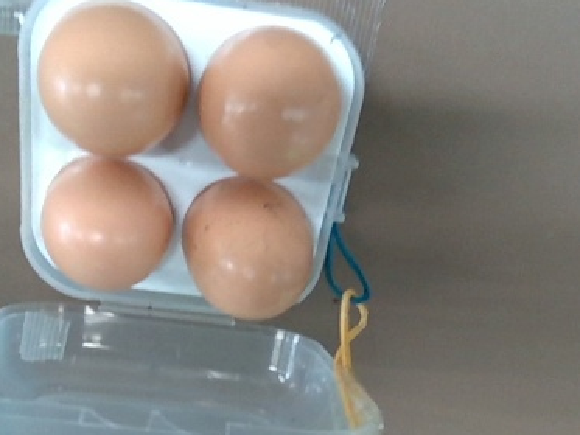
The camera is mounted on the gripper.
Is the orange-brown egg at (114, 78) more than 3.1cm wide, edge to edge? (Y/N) Y
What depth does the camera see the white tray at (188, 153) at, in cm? About 19.2cm
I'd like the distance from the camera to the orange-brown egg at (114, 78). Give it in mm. About 163mm
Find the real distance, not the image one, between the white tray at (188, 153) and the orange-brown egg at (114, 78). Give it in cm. About 3.6cm
